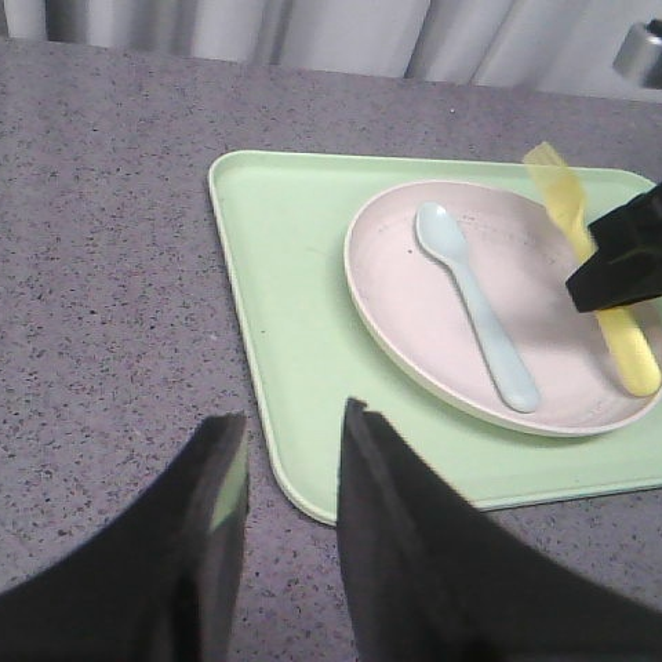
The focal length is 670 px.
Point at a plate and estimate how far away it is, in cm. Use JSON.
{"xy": [404, 293], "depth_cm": 41.1}
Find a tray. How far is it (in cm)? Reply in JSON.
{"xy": [284, 207], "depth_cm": 44.6}
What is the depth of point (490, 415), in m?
0.34
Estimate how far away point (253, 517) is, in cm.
29.7
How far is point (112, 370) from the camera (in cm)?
33.2
